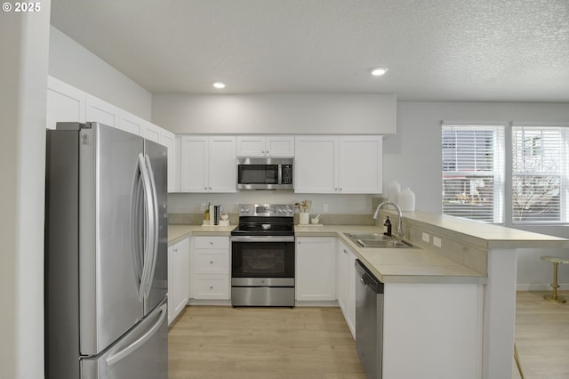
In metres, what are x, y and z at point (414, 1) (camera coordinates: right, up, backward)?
(0.84, 1.22, -1.81)

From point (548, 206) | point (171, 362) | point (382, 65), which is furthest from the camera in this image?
point (548, 206)

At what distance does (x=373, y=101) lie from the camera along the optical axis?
11.9 feet

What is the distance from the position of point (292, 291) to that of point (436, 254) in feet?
5.67

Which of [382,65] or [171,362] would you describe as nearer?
[171,362]

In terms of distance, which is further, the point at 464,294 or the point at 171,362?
the point at 171,362

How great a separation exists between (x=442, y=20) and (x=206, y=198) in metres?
3.32

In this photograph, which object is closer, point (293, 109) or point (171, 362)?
point (171, 362)

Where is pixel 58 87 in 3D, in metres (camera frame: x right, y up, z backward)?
(-1.35, 0.61, -1.68)

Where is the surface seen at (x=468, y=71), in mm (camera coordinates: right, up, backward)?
(1915, 1229, -2922)

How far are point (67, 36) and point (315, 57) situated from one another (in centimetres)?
207

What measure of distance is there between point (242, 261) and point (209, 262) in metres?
0.40

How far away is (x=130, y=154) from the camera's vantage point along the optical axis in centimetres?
143

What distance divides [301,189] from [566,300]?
3679 millimetres

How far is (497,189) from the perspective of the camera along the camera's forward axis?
401 centimetres

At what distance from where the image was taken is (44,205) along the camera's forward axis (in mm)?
1133

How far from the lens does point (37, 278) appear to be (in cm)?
111

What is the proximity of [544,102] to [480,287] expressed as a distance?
12.9 ft

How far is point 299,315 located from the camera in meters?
3.14

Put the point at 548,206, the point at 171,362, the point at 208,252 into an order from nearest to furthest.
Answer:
the point at 171,362 → the point at 208,252 → the point at 548,206

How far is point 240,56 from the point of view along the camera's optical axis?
102 inches

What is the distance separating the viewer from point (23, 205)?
1.05 m

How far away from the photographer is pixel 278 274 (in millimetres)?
3338
